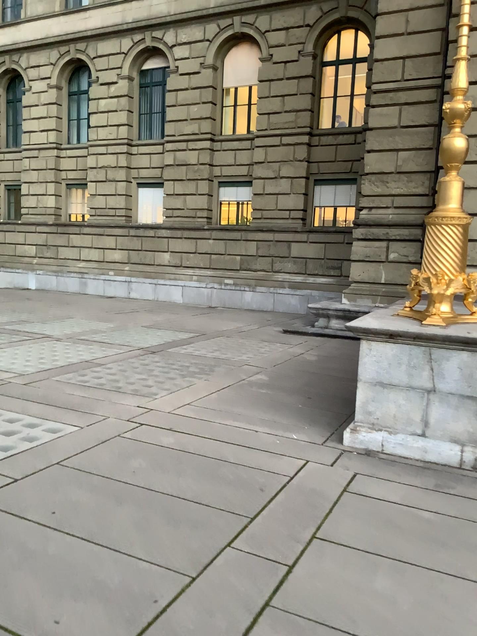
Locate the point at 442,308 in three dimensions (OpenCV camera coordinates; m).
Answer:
(1.83, -0.03, 4.72)

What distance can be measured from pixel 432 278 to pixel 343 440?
1.69m

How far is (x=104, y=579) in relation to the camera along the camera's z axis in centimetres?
268

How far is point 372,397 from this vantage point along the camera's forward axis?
4828 millimetres

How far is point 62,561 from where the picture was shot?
2.81m

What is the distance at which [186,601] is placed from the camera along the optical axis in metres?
2.55

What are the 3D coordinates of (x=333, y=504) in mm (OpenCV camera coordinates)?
(663, 1343, 3666)

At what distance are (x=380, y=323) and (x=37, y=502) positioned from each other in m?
3.13

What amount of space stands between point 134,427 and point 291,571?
244cm

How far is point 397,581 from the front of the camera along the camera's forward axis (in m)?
2.81

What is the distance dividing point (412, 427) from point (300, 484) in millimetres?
1330

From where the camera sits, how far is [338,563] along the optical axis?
2.94m

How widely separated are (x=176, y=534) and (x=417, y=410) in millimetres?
2504

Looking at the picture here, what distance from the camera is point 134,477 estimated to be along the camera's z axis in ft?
12.8

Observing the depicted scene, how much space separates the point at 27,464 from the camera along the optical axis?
4.03 metres

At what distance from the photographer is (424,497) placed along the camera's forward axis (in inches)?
152

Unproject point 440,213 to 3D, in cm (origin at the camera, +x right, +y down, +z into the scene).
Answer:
(185, -89, 482)
